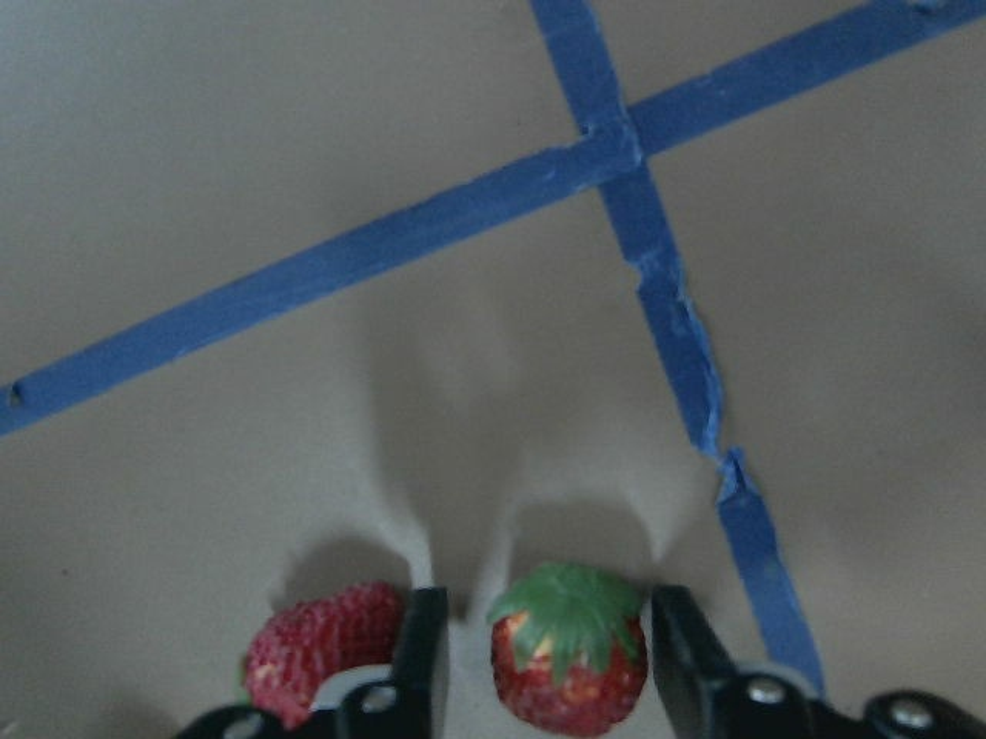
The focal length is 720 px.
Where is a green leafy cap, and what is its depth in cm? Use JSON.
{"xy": [580, 607], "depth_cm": 13.8}
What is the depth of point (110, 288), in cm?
15.0
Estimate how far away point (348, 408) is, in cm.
15.0
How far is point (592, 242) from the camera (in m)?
0.137
